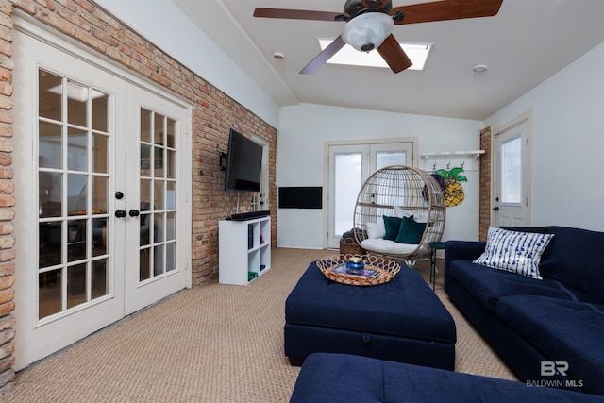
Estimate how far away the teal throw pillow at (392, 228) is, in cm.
405.5
